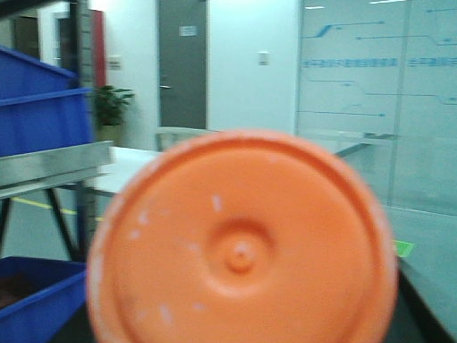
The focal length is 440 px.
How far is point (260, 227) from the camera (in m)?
0.078
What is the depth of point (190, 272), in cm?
7.5
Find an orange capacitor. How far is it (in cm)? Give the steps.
Location: (242, 261)
Edge pixels: (88, 260), (395, 260)
Apparent size = 395 - 88 = 307 px
Actual size ~ 5.2 cm
Distance from the camera = focal length * actual size / apparent size = 440 * 5.2 / 307 = 7.5 cm
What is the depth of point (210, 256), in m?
0.076
